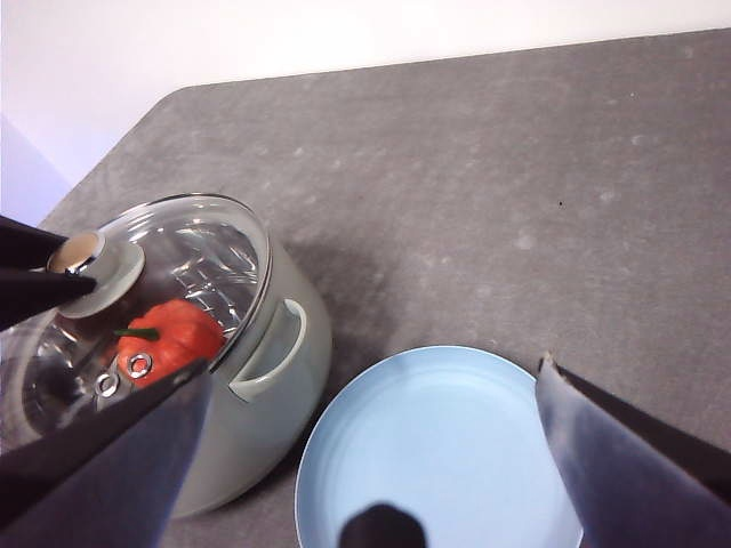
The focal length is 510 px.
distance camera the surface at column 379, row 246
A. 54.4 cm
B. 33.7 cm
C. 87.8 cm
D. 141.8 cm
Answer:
A
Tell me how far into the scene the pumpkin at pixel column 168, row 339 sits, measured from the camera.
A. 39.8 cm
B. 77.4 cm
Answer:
A
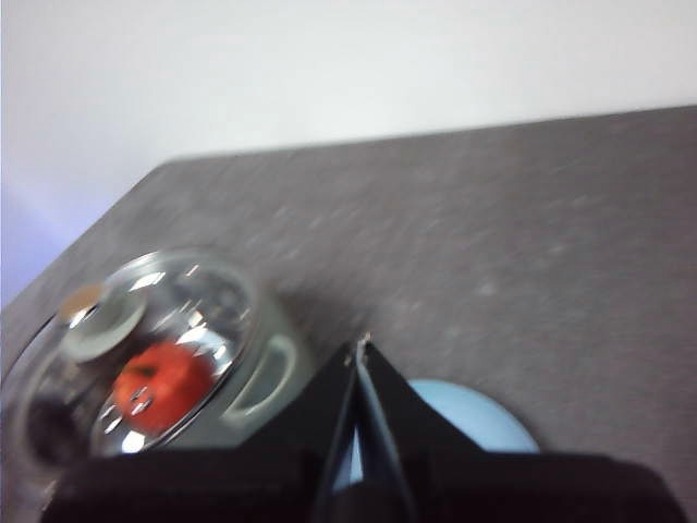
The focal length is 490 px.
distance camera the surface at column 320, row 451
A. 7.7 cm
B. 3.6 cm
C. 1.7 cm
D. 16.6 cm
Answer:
A
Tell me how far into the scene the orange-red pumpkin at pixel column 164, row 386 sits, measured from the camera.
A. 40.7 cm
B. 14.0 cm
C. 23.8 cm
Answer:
A
